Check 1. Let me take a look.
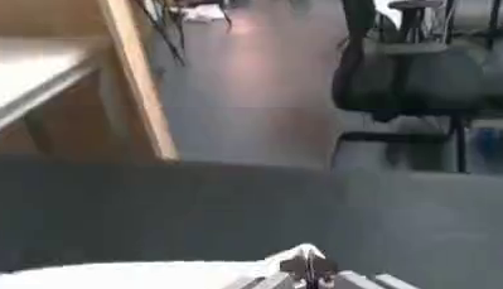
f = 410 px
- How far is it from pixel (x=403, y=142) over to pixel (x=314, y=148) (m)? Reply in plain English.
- That's roughly 0.47 m.
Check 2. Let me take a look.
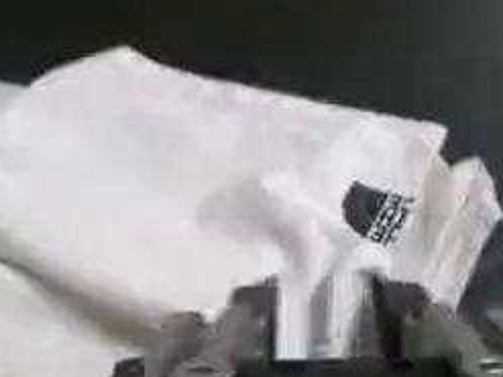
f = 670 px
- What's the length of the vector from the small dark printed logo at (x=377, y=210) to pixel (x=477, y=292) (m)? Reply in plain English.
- Roughly 0.05 m.
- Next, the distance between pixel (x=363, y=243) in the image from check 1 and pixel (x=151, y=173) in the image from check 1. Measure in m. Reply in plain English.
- Approximately 0.29 m.
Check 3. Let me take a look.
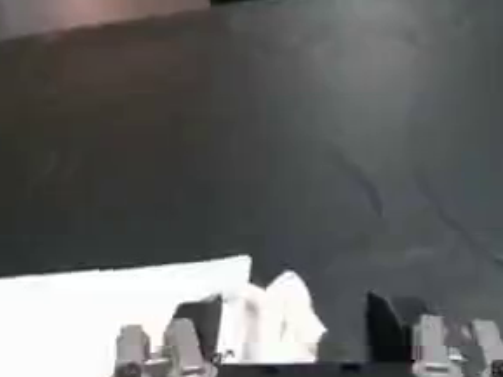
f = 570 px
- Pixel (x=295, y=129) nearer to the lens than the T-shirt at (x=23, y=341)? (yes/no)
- no
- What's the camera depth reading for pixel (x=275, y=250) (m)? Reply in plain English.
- The camera is 0.26 m from pixel (x=275, y=250).
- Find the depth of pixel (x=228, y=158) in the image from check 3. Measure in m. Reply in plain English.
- Pixel (x=228, y=158) in the image from check 3 sits about 0.33 m away.
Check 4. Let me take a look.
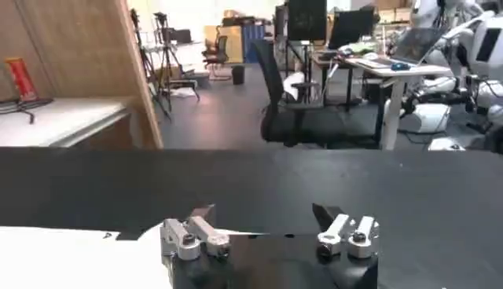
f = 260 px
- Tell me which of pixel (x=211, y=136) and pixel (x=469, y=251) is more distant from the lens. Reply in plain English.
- Pixel (x=211, y=136) sits farther back.
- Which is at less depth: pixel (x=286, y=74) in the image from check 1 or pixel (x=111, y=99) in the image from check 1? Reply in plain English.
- Pixel (x=111, y=99) in the image from check 1 is in front.
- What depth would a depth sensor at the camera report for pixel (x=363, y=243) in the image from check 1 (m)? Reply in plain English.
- Its depth is about 0.37 m.
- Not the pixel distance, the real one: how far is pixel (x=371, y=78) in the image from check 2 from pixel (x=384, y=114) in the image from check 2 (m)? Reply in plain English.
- Roughly 0.05 m.
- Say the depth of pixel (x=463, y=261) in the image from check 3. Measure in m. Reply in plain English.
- Its depth is about 0.24 m.
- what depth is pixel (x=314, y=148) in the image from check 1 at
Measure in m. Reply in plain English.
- Its depth is about 2.21 m.
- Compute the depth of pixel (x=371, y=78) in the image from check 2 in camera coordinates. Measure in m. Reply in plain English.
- Depth: 0.34 m.
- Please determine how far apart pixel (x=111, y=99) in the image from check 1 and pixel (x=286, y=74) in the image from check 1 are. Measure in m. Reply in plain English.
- 2.12 m
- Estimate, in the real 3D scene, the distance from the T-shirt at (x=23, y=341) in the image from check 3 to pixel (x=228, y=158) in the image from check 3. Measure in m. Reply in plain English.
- About 0.14 m, straight-line.
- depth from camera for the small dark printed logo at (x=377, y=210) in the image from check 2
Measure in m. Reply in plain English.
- Close to 0.26 m.
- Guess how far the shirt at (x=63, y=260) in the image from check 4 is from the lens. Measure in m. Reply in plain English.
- Looks like 0.34 m.
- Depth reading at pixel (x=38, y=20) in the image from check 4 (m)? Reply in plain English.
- 1.34 m from the camera.
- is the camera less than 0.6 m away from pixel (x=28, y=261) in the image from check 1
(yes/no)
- yes
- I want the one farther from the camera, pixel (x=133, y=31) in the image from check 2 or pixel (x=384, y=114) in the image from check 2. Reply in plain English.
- Pixel (x=133, y=31) in the image from check 2, I'd say.
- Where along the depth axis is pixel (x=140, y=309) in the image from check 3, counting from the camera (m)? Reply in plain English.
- Around 0.25 m.
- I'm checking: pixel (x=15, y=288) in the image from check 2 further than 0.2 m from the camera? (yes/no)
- yes
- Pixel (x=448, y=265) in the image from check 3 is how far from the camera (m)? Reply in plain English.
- It's about 0.24 m away.
